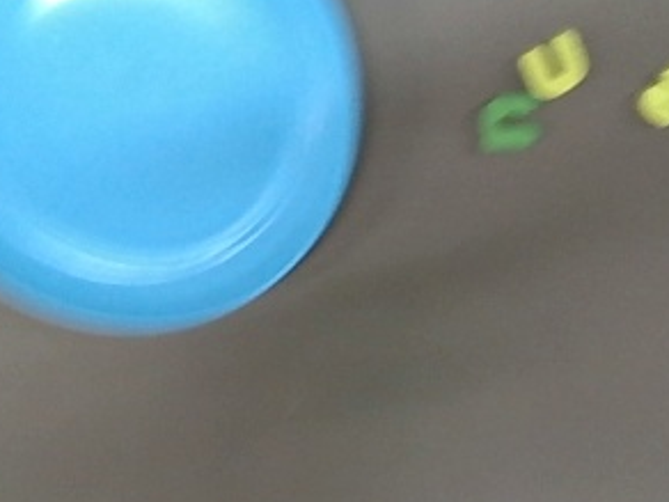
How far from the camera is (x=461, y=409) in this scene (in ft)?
1.505

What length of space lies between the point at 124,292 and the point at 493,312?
17.9cm

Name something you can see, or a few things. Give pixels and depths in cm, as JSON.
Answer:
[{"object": "blue plate", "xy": [111, 83], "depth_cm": 39.7}]

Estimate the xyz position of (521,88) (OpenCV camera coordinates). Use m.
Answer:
(0.085, -0.073, 0.408)

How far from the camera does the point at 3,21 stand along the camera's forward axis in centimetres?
38.7

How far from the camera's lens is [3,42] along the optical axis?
390mm

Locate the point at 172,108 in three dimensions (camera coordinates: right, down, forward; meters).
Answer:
(-0.070, -0.061, 0.401)

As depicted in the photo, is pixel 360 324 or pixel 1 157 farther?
pixel 360 324

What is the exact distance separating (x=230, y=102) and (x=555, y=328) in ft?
0.637

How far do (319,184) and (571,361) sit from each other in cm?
16.3

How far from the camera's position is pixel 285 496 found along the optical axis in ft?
1.549

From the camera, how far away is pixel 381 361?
1.472 ft

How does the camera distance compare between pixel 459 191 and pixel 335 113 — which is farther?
pixel 459 191

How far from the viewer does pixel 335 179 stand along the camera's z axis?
1.303ft

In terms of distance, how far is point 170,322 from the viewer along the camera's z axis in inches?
16.29

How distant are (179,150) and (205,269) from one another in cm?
5.5

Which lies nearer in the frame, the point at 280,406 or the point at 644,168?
the point at 644,168

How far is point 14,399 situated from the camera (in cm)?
44.8
